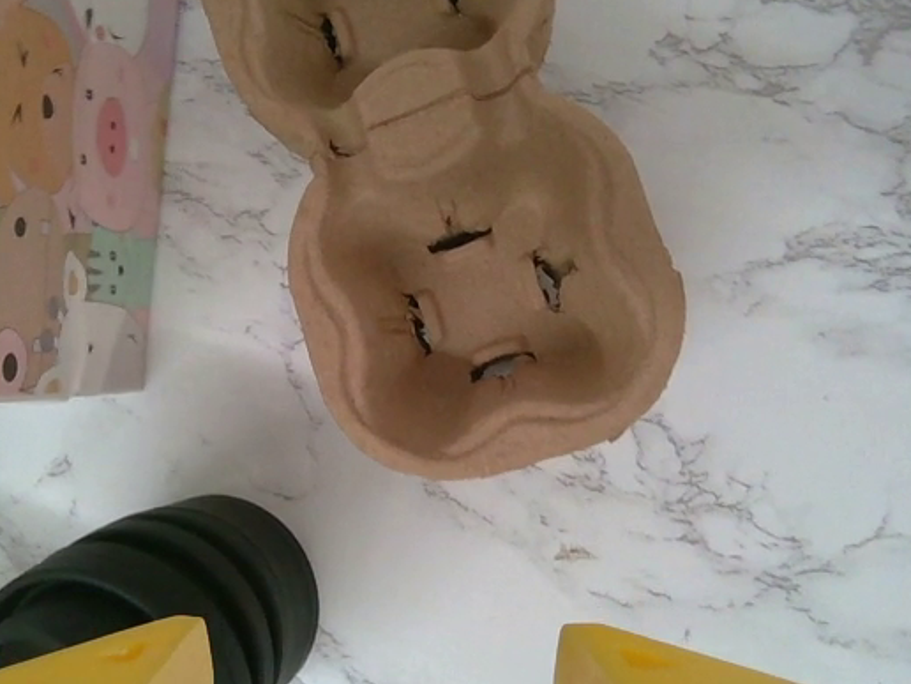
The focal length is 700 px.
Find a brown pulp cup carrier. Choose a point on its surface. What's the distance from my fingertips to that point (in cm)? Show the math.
Where the fingertips would meet: at (383, 654), depth ~ 9.3 cm
Brown pulp cup carrier: at (488, 283), depth ~ 23.7 cm
Ahead = object depth - fingertip depth = 23.7 - 9.3 = 14.4 cm
Right of the fingertips ~ 3.7 cm
Down from the fingertips ~ -7.1 cm
Distance = sqrt(ahead**2 + right**2 + down**2) = sqrt(14.4**2 + 3.7**2 + (-7.1)**2) = 16.5 cm
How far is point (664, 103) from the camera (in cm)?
25.9
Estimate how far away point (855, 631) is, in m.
0.24
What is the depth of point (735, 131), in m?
0.25
